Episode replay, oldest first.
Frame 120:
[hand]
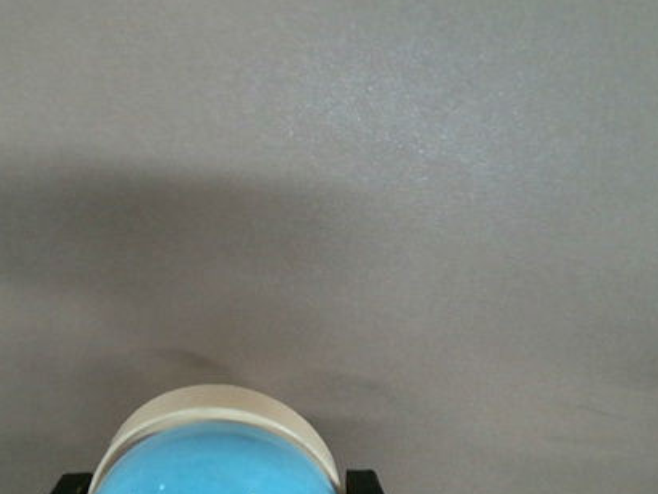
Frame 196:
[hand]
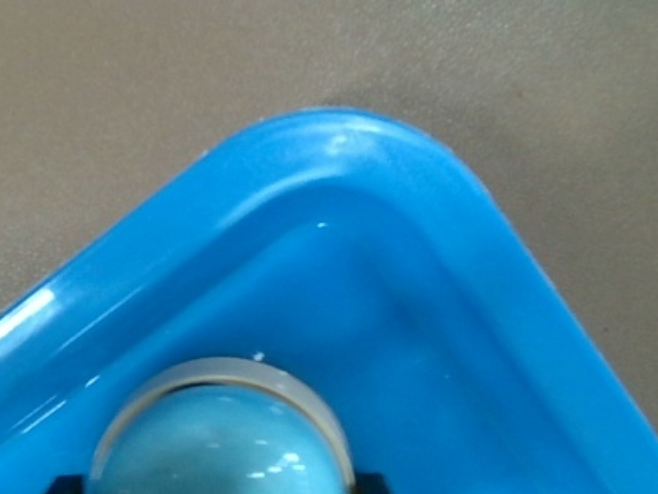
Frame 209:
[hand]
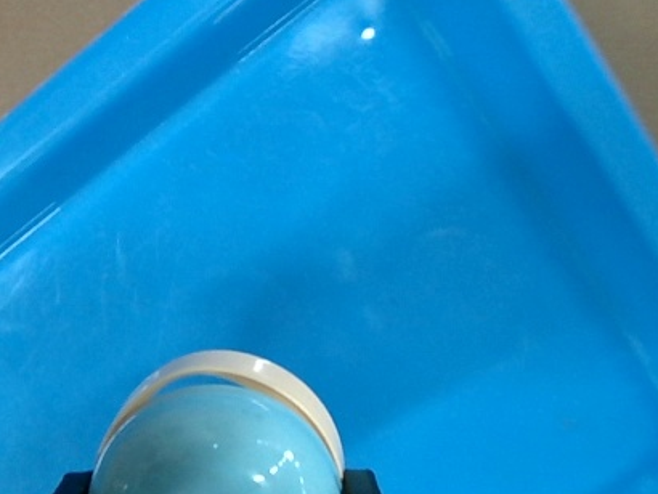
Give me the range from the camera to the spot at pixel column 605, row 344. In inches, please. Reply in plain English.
It's about 8.7 in away.
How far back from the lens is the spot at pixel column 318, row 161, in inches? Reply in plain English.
I'd say 7.7 in.
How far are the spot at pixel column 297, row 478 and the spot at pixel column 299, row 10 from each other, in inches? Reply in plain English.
The distance is about 5.2 in.
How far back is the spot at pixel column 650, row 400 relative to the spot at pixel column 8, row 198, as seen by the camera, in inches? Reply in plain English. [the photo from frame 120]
The spot at pixel column 650, row 400 sits 1.1 in further back.
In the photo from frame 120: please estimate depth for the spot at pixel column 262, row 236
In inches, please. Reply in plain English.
That's 7.1 in.
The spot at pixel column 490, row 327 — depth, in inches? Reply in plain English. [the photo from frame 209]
Looks like 8.4 in.
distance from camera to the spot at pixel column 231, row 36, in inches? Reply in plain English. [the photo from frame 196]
It's about 5.8 in away.
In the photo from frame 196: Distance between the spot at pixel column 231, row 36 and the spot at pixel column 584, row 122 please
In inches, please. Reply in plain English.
That's roughly 3.4 in.
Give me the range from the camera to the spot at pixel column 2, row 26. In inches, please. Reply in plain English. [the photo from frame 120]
It's 6.5 in away.
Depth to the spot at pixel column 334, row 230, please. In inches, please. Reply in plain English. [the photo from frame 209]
The spot at pixel column 334, row 230 sits about 7.9 in away.
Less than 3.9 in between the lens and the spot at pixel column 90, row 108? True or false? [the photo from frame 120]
False
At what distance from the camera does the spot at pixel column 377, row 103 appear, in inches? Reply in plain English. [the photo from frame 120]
Maybe 7.1 in.
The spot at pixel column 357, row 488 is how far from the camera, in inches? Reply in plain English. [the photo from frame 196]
The camera is 5.6 in from the spot at pixel column 357, row 488.
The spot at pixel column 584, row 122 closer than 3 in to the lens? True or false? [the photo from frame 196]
False
